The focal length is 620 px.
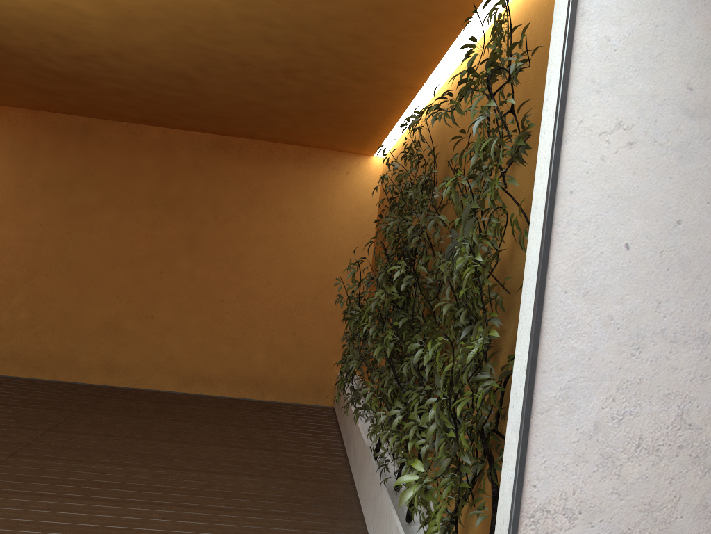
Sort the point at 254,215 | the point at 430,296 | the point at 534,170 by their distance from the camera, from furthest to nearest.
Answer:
the point at 254,215
the point at 430,296
the point at 534,170

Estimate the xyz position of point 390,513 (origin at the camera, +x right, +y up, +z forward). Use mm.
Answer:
(182, -1281, 3204)

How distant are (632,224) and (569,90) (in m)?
0.39

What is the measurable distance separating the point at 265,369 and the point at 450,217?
13.5ft

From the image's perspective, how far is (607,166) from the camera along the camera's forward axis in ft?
5.31

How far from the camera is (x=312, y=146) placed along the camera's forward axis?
716 cm

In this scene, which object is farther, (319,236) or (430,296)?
(319,236)

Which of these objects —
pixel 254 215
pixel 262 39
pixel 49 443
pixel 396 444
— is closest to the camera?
pixel 396 444

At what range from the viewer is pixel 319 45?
3.90 metres

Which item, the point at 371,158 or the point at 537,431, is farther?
the point at 371,158

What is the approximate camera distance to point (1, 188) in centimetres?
691

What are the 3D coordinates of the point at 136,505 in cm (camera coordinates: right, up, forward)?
(-135, -147, 381)

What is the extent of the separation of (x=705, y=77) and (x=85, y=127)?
266 inches

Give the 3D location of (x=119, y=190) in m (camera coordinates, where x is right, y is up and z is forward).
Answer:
(-2.69, 0.87, 7.03)

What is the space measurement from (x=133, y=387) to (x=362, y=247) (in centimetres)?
309

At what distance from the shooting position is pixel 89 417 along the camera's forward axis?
18.4ft

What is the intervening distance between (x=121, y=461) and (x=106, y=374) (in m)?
2.70

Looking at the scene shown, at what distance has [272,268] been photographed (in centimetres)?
720

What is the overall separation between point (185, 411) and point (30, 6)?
3911 mm

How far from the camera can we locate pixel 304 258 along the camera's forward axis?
7.23m

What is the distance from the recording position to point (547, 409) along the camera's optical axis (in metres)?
1.60

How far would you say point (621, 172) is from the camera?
63.9 inches

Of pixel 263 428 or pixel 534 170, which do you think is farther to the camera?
pixel 263 428
